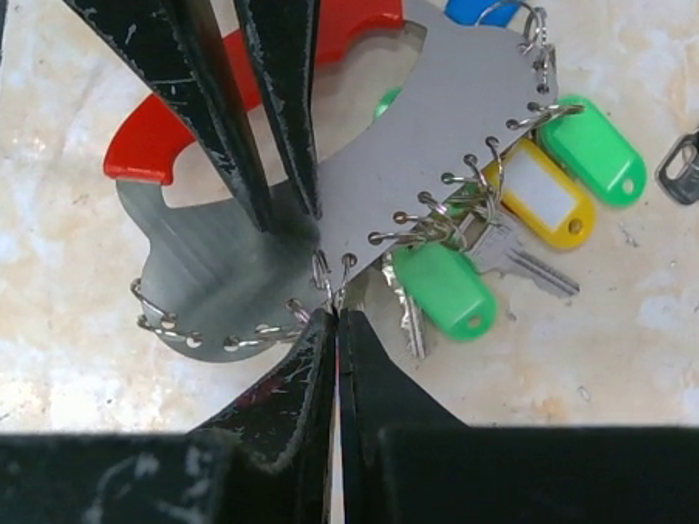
Operator: Between the spot at pixel (x=217, y=79) and the spot at pixel (x=404, y=99), which is nearer the lens?
Robot: spot at pixel (x=217, y=79)
Operator: Between the spot at pixel (x=67, y=313) and the spot at pixel (x=452, y=163), which is nearer the lens?
Robot: spot at pixel (x=452, y=163)
Operator: The spot at pixel (x=667, y=61) — depth? Report lengths in cm.
Robot: 22.1
Operator: How far from the spot at pixel (x=82, y=192) is the spot at pixel (x=67, y=313)? Report lengths in cm.
Robot: 4.2
Operator: is the camera less than 30 cm away from the spot at pixel (x=82, y=192)
Robot: Yes
Operator: Measure the straight-line distance from the spot at pixel (x=337, y=107) to the spot at pixel (x=452, y=163). Report lengths in cm.
Robot: 5.5
